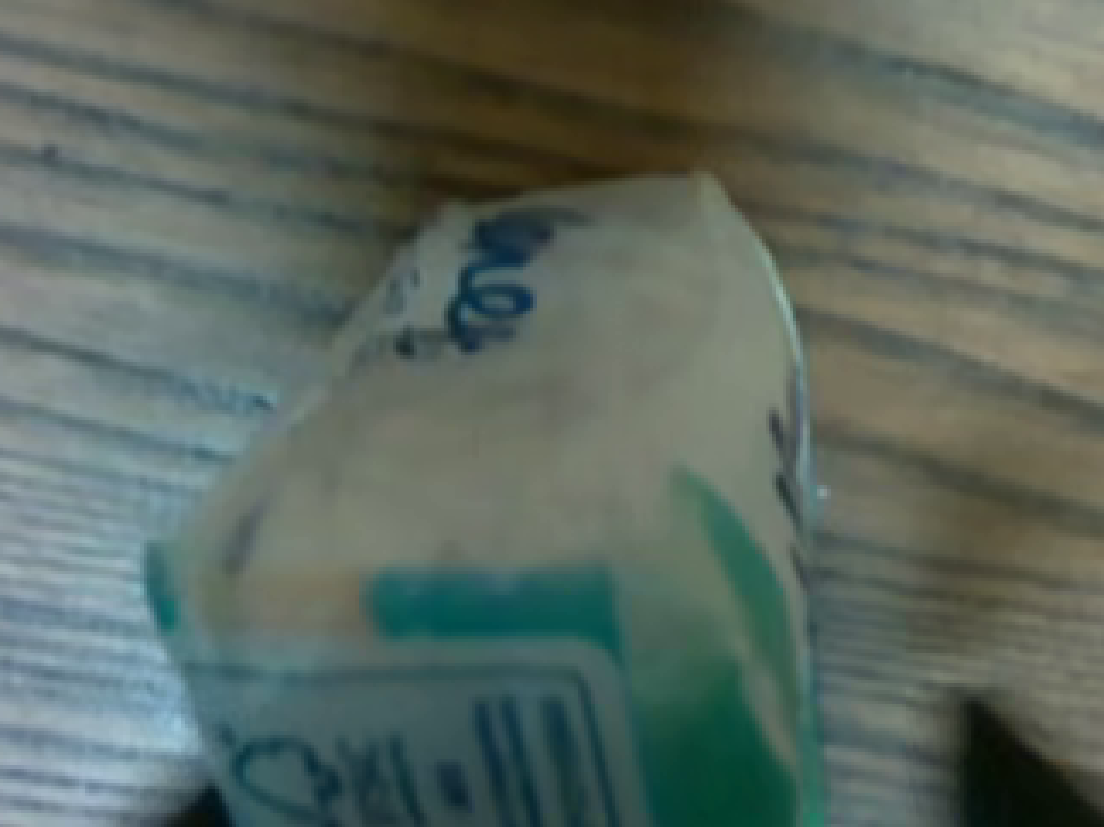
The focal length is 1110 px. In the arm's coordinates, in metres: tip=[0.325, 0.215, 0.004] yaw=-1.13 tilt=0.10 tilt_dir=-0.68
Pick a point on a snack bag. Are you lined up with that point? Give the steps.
Snack bag: at (476, 592)
Spot straight below the gripper: (666, 662)
Gap right in the image ≈ -0.013 m
Gap up in the image ≈ 0.034 m
Image right, in the arm's axes = (cos(yaw), sin(yaw)) = (cos(-1.13), sin(-1.13)) = (0.427, -0.904)
Image up, in the arm's axes = (-sin(yaw), cos(yaw)) = (0.904, 0.427)
Move = gap right × image right + gap up × image up = -0.013 × (0.427, -0.904) + 0.034 × (0.904, 0.427) = (0.025, 0.026) m
Target = tip + move = (0.325, 0.215) + (0.025, 0.026) = (0.350, 0.241) m
Length of the move = √(0.025² + 0.026²) = 0.036 m
Lined up (within 0.02 m)? 0.036 ≥ 0.02, so no
